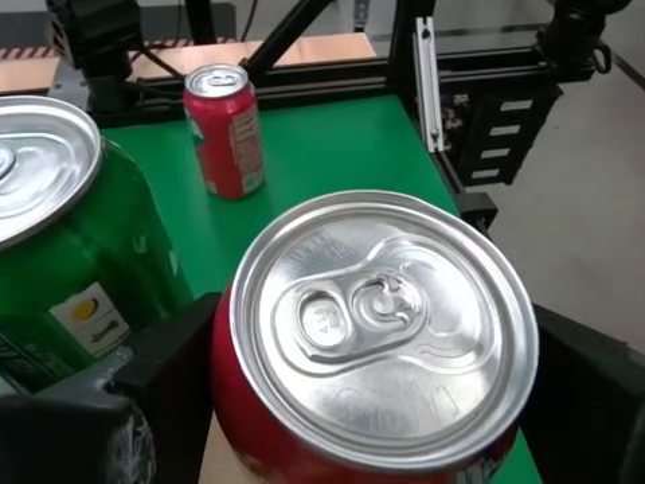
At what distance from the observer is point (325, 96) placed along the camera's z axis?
570mm

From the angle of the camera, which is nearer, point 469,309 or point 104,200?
point 469,309

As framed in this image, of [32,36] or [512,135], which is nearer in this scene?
[512,135]

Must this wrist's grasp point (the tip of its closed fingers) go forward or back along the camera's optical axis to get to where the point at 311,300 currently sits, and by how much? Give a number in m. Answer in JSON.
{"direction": "back", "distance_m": 0.033}

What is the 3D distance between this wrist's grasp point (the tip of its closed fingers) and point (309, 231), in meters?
0.04

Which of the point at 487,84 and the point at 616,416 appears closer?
the point at 616,416

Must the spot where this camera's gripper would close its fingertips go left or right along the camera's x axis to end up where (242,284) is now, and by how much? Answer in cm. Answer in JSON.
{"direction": "left", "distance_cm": 2.2}

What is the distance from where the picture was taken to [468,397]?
0.07 m

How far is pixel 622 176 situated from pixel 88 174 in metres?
2.15

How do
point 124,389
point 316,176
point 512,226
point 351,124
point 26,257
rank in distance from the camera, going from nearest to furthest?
point 124,389 → point 26,257 → point 316,176 → point 351,124 → point 512,226

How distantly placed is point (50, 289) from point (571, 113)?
2391 millimetres

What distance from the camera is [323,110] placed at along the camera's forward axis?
1.847 ft

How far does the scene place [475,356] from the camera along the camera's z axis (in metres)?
0.07

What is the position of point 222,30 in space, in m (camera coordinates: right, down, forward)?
(-0.530, -1.117, 2.286)

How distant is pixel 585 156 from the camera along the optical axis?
6.110 ft

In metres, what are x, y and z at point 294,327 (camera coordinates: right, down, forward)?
(-0.005, 0.014, 0.072)

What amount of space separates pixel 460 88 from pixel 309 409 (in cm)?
60.8

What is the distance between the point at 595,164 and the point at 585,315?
778mm

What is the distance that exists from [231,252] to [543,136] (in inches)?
75.50

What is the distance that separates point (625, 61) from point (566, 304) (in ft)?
5.63

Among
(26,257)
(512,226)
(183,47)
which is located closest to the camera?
(26,257)

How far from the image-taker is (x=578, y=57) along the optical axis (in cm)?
60.1

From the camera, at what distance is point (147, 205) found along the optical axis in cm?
11.8

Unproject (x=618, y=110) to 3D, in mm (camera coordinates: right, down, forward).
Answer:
(1404, -621, 2072)

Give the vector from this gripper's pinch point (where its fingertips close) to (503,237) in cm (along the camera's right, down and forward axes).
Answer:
(64.2, -3.7, 146.6)

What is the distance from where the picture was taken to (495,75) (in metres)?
0.59

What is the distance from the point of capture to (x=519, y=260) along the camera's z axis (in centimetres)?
151.7
